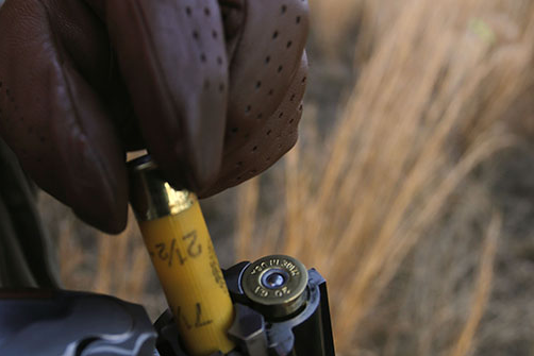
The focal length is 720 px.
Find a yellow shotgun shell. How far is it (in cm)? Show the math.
Location: (182, 258)
Edge pixels: (144, 158), (222, 352)
Apparent span = √((222 − 144)² + (352 − 158)²) = 209 px
True span ≈ 6.0 cm
Distance = focal length × true span / apparent span = 720 × 6.0 / 209 = 20.7 cm
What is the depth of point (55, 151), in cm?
19.5
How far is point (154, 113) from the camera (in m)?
0.183
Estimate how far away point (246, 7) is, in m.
0.201
